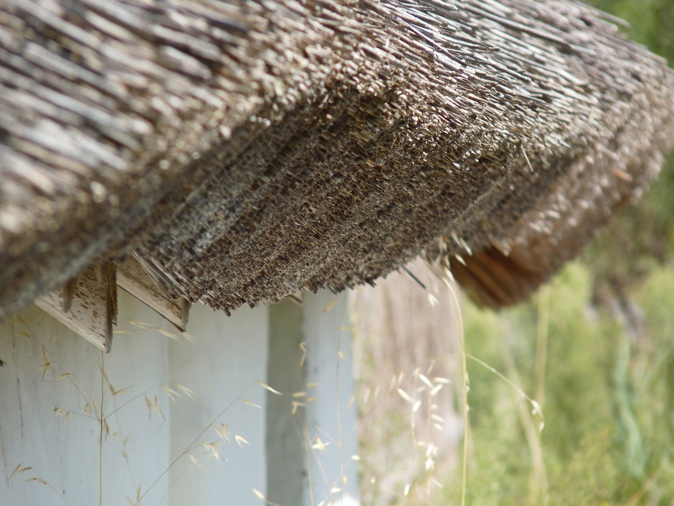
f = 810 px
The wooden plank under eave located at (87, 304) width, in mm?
~121 millimeters
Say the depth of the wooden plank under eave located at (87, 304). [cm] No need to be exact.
~126 centimeters
